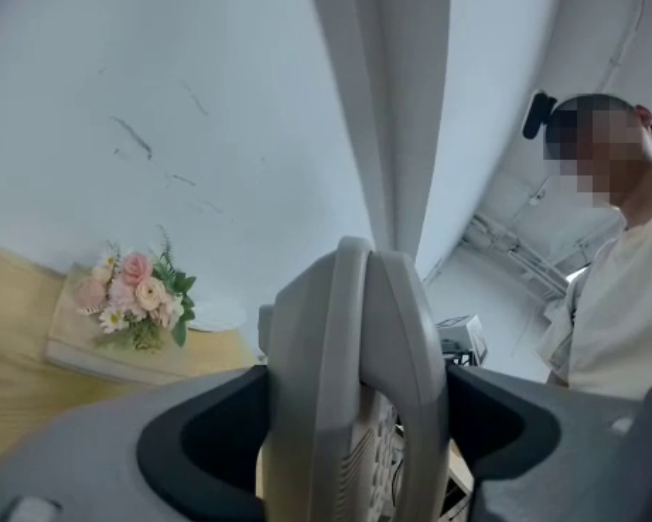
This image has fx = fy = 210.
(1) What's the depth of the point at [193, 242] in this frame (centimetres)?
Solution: 40.6
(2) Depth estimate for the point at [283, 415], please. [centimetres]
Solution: 7.4
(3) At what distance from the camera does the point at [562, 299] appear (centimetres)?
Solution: 181.1
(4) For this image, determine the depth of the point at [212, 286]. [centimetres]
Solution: 49.7
